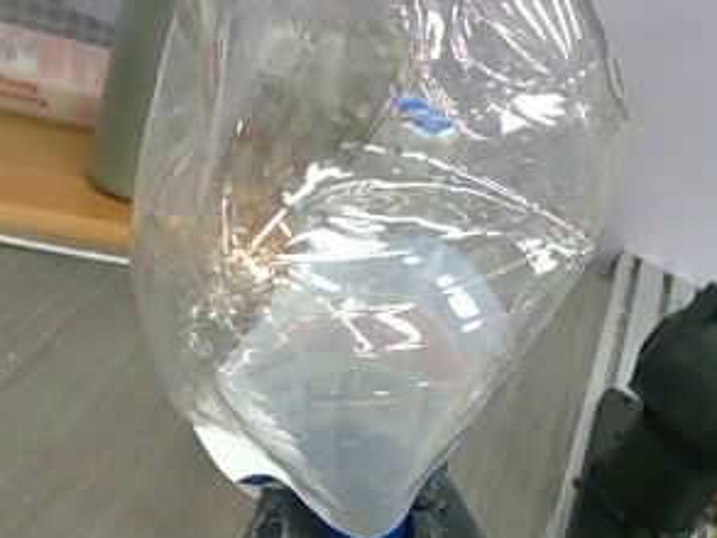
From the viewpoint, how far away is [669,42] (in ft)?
2.380

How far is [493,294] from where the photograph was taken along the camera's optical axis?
10.2 cm

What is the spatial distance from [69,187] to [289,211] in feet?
1.734

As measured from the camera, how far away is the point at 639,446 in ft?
1.679

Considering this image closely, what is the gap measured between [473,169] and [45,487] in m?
0.378

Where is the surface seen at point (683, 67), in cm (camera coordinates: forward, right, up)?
(73.1, 24.4, 15.0)

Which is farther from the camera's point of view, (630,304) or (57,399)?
(630,304)

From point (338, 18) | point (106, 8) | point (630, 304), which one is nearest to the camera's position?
point (338, 18)

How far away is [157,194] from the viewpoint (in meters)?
0.106

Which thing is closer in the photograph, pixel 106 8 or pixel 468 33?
pixel 468 33

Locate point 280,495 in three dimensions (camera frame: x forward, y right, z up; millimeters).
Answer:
(123, -10, -29)

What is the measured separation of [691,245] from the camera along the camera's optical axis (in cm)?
79.2

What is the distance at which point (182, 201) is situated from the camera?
0.337 feet

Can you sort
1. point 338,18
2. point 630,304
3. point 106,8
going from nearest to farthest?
1. point 338,18
2. point 630,304
3. point 106,8

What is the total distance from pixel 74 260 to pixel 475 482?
0.862ft

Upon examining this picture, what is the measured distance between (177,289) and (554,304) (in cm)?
4.2

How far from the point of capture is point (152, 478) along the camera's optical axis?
0.454 meters

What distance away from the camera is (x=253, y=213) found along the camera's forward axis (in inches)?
3.91

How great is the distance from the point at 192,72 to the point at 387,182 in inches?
0.97

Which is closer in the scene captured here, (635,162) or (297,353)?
(297,353)

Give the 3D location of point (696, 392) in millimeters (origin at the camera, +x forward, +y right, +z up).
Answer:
(461, 166, -61)

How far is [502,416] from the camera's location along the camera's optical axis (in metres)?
0.586
